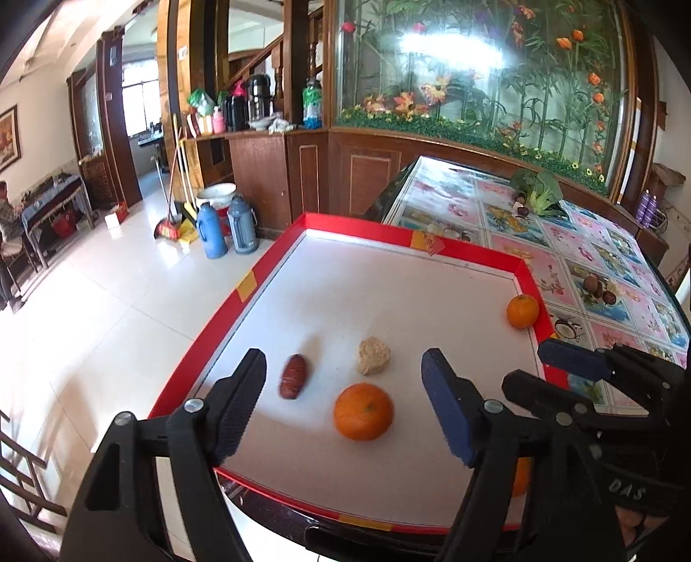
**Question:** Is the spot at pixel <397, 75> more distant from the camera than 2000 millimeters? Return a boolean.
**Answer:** False

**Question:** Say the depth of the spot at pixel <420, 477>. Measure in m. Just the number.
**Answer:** 0.114

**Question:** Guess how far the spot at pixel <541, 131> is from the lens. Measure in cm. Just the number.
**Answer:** 92.2

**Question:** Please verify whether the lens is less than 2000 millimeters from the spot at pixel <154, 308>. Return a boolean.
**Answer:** True

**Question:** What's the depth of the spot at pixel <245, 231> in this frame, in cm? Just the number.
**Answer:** 147.1

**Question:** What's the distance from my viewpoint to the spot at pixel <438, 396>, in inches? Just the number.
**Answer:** 3.4

